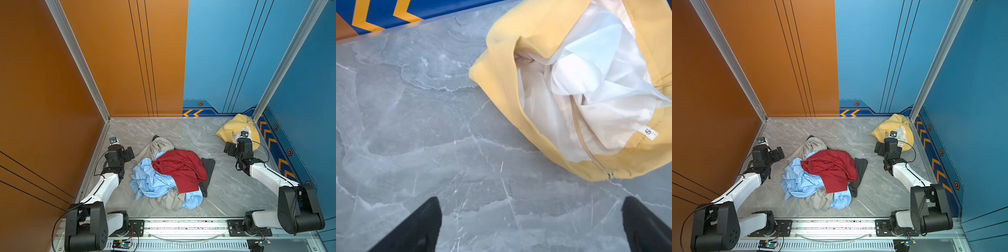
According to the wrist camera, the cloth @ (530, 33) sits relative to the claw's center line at 5 centimetres up.
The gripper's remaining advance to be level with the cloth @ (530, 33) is 17 centimetres.
